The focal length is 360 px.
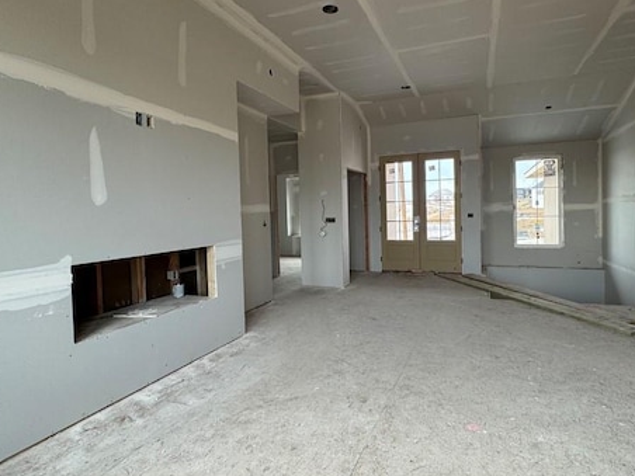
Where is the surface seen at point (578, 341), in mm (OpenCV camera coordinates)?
(2402, 945, 3104)

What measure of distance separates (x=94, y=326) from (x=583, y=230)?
879cm

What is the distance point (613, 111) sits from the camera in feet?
19.2

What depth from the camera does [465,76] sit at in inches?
199

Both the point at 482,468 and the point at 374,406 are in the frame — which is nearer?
the point at 482,468

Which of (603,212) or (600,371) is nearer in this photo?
(600,371)

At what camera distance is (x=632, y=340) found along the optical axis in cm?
306

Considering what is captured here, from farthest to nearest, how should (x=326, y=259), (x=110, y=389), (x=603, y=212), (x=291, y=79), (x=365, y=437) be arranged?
(x=603, y=212) → (x=326, y=259) → (x=291, y=79) → (x=110, y=389) → (x=365, y=437)

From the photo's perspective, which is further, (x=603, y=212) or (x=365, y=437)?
(x=603, y=212)

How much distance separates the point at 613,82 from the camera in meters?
5.05

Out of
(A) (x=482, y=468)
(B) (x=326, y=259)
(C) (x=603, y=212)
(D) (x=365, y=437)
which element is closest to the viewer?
(A) (x=482, y=468)

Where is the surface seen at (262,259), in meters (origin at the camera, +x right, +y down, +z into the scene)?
(-0.72, 0.27, 5.00)

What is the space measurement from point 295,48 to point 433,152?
3.70 meters

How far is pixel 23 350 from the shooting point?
6.73 ft

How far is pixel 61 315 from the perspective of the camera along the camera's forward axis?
7.23 feet

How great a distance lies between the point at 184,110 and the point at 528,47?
4.04 meters

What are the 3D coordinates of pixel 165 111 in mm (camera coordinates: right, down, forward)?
(-1137, -973, 2785)

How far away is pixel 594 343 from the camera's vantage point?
3.04 metres

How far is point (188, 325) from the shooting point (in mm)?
3087

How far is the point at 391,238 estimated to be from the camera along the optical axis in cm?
725

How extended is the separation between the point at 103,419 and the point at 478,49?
16.7ft

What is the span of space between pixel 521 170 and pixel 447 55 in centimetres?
462

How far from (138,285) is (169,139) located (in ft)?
4.50
